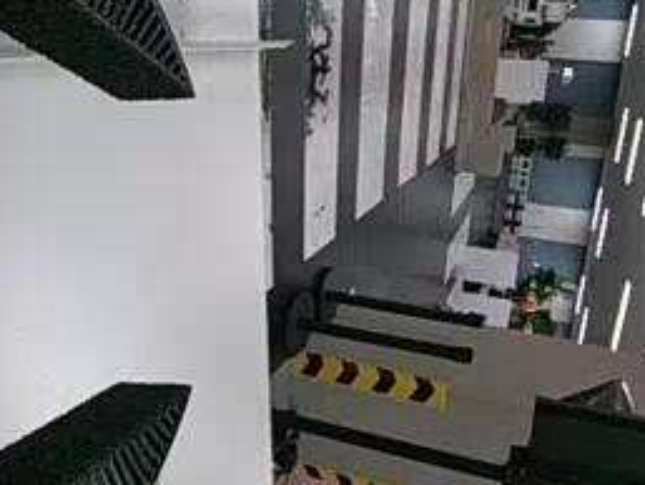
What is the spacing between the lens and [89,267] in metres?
0.462

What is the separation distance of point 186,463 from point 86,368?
22.2 cm

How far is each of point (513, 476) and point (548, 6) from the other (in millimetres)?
8805

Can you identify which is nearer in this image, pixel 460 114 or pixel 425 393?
pixel 425 393

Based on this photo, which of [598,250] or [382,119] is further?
[598,250]

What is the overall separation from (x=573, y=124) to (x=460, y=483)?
13.361 metres

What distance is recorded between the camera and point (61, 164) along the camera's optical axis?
421mm

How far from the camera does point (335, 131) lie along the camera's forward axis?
2.856 meters

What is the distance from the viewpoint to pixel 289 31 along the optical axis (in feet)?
7.432

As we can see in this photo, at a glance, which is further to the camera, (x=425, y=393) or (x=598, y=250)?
(x=598, y=250)

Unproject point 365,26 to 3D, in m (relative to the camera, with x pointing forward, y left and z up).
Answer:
(3.018, -0.244, 1.205)

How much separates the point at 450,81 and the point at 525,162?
32.995ft

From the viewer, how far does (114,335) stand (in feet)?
1.642

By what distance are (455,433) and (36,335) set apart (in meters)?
2.418

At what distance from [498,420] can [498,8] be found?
19.658 feet

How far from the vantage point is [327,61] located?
263.0cm

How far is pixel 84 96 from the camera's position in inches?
16.88

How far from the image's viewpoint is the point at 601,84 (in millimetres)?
13215

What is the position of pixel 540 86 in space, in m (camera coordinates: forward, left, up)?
(8.073, -3.383, 2.417)

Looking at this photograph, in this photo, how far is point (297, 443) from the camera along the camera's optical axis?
9.531 feet

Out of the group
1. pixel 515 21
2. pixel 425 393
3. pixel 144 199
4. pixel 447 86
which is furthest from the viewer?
pixel 515 21

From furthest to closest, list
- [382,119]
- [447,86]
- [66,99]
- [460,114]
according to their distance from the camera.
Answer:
[460,114], [447,86], [382,119], [66,99]

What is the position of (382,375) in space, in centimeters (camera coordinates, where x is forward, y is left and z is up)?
(261.4, -29.6, -64.3)
